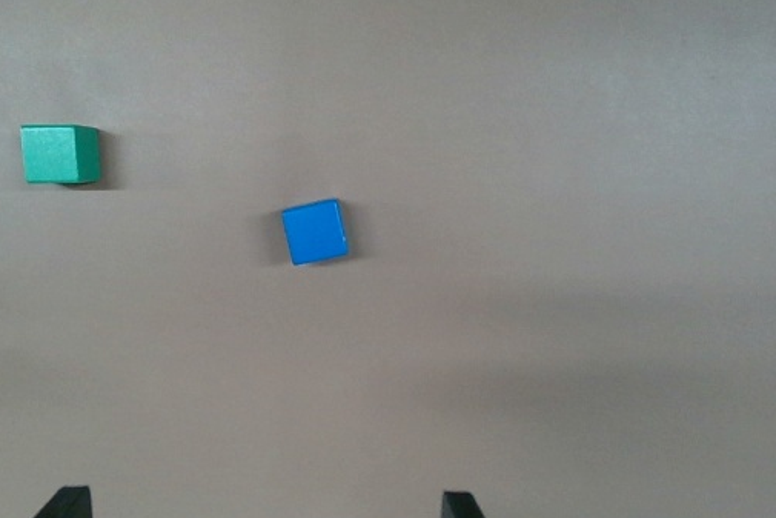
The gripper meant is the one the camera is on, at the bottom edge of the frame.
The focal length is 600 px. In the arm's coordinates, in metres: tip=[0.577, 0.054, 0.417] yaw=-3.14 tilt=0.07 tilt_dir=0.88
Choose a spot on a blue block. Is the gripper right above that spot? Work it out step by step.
Blue block: pixel (317, 232)
Spot straight below the gripper: (316, 277)
Gap right in the image ≈ 0.003 m
Gap up in the image ≈ 0.046 m
Image right, in the arm's axes = (cos(yaw), sin(yaw)) = (cos(-3.14), sin(-3.14)) = (-1.000, -0.002)
Image up, in the arm's axes = (-sin(yaw), cos(yaw)) = (0.002, -1.000)
Move = gap right · image right + gap up · image up = 0.003 · (-1.000, -0.002) + 0.046 · (0.002, -1.000) = (-0.003, -0.046) m
Goal = tip + move = (0.577, 0.054) + (-0.003, -0.046) = (0.574, 0.008) m
Distance to move = √((-0.003)² + (-0.046)²) = 0.046 m
Lined up (within 0.02 m)? 0.046 ≥ 0.02, so no
